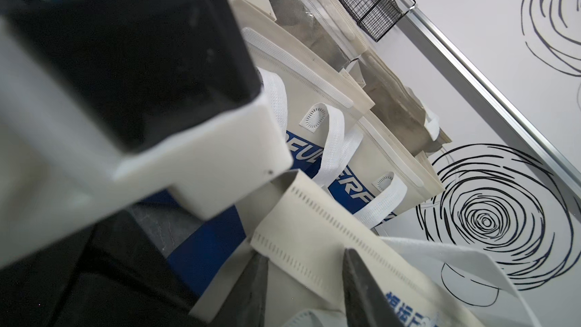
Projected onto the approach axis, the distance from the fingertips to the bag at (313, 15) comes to 267 mm.
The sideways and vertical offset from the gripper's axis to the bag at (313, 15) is 7 mm to the right and 80 mm up.
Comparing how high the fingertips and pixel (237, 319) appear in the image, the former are higher.
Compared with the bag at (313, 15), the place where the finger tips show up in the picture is lower.
